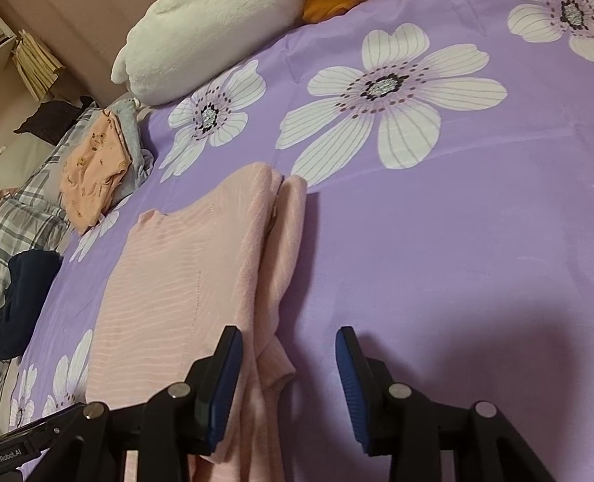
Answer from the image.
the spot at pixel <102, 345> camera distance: 19.4 cm
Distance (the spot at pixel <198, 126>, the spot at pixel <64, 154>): 76.9 cm
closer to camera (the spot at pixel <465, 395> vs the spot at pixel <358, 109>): the spot at pixel <465, 395>
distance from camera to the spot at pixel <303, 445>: 11.3 cm
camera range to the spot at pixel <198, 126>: 46.8 cm
